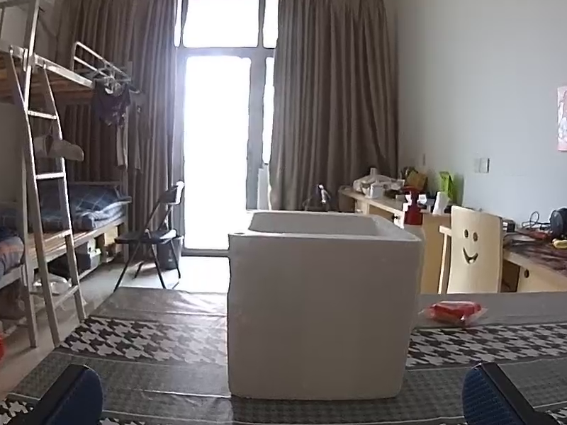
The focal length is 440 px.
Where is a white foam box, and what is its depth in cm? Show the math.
Pixel: (322, 288)
Edge pixels: (227, 303), (416, 309)
Size in the image = sqrt((416 - 227)^2 + (309 - 303)^2) = 189 px
Physical size: about 17.1 cm
Distance from the camera = focal length * physical size / size in the image = 440 * 17.1 / 189 = 39.8 cm
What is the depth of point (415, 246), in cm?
37.4
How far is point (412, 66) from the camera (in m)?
3.502
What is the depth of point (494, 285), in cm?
126.8
